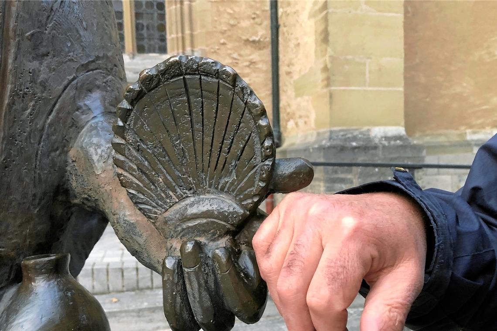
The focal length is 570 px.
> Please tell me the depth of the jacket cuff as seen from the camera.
43.9 cm
